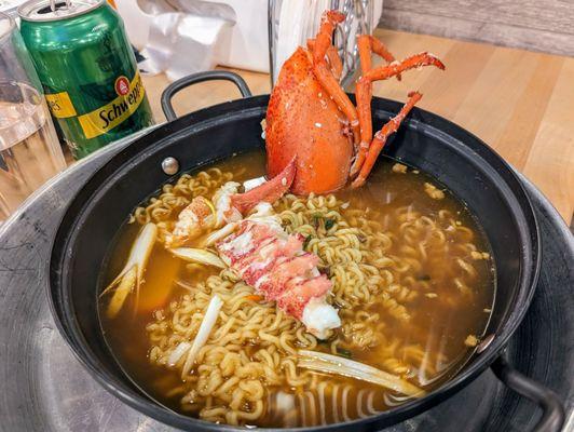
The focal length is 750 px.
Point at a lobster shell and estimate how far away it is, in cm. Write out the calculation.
Location: (306, 130)
Edges: (289, 57), (322, 192)
Apparent span = sqrt((322 - 289)^2 + (192 - 57)^2) = 139 px
Actual span: about 7.5 cm
Depth = focal length * actual span / apparent span = 750 * 7.5 / 139 = 40.5 cm
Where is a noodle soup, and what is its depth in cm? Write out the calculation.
Location: (261, 345)
Edges: (106, 338), (491, 270)
Apparent span = sqrt((491 - 106)^2 + (338 - 270)^2) = 391 px
Actual span: about 18.3 cm
Depth = focal length * actual span / apparent span = 750 * 18.3 / 391 = 35.1 cm
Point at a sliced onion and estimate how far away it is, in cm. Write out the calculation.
Location: (356, 372)
Edges: (299, 354), (424, 391)
Apparent span = sqrt((424 - 299)^2 + (391 - 354)^2) = 130 px
Actual span: about 5.8 cm
Depth = focal length * actual span / apparent span = 750 * 5.8 / 130 = 33.5 cm
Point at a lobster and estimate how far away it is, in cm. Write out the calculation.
Location: (330, 112)
Edges: (291, 190), (371, 37)
Apparent span = sqrt((371 - 291)^2 + (190 - 37)^2) = 173 px
Actual span: about 9.3 cm
Depth = focal length * actual span / apparent span = 750 * 9.3 / 173 = 40.3 cm
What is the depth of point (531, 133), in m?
0.465
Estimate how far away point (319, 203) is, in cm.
40.8
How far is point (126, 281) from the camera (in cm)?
37.1
